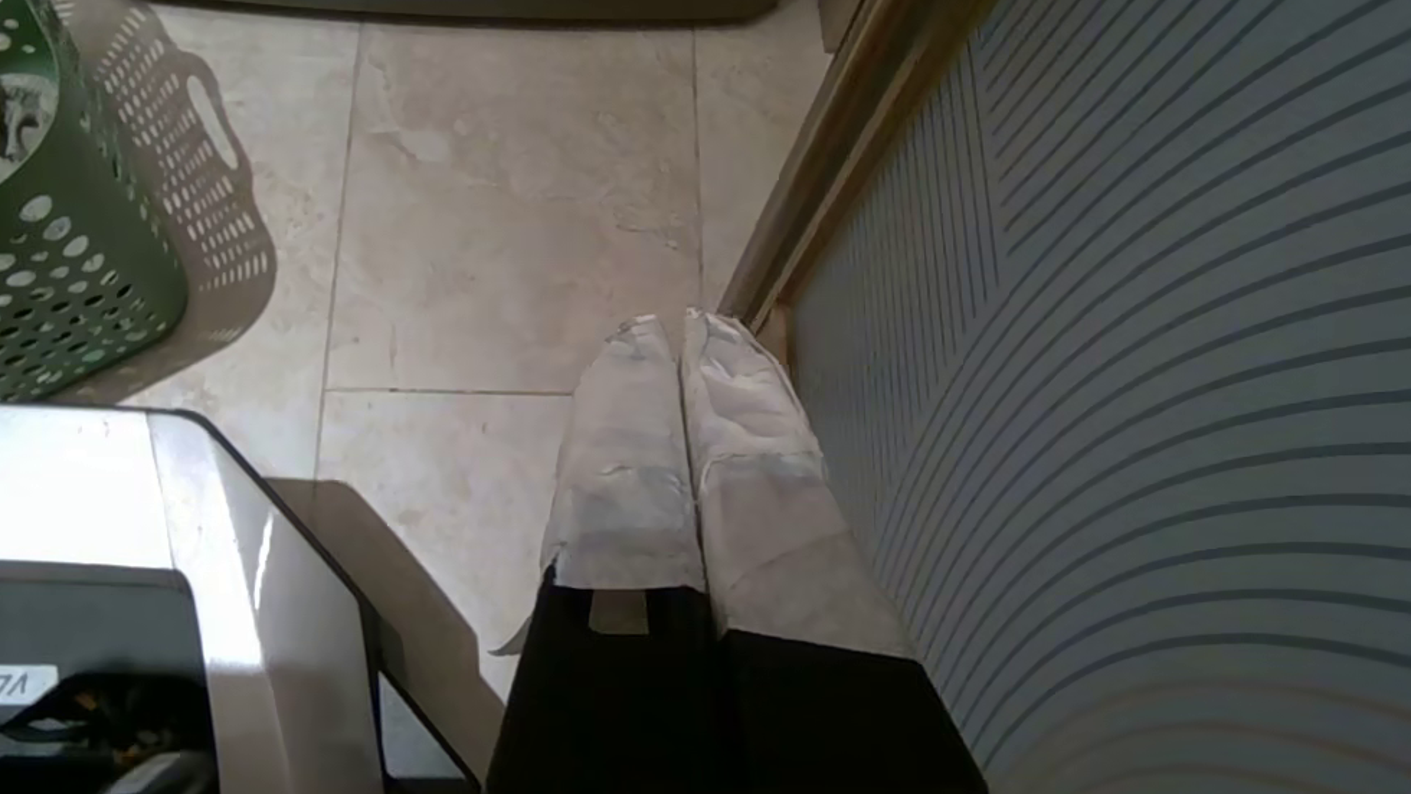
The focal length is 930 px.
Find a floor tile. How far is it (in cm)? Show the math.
Location: (520, 176)
Edge pixels: (346, 205), (695, 213)
Size in the image = √((695 - 346)² + (213 - 205)²) = 349 px
Physical size ≈ 32.1 cm
Distance = focal length · physical size / size in the image = 930 · 32.1 / 349 = 85.5 cm
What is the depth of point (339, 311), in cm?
81.5
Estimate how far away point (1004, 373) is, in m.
0.376
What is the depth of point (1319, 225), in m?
0.222
